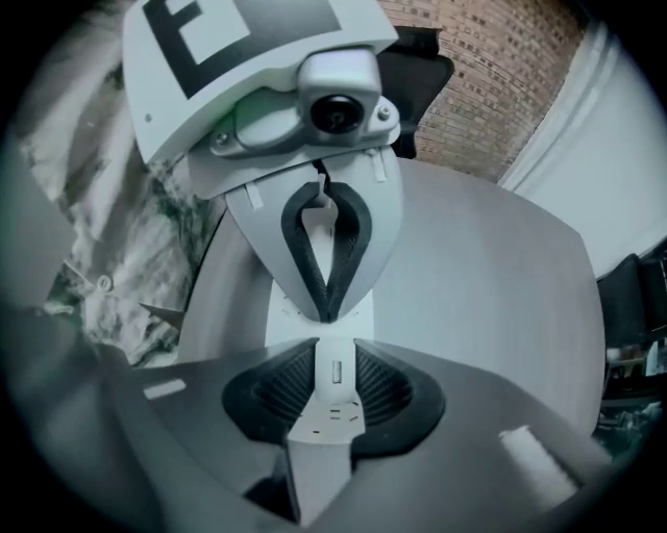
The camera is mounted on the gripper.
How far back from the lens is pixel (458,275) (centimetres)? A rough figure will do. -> Approx. 15 cm
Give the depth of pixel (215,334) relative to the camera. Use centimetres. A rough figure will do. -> Approx. 13 cm
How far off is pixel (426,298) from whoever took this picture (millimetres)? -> Approx. 138 mm
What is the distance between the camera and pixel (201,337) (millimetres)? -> Approx. 129 mm
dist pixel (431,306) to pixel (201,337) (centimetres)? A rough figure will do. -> Approx. 24 cm
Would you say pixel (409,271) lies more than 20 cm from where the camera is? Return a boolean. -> False
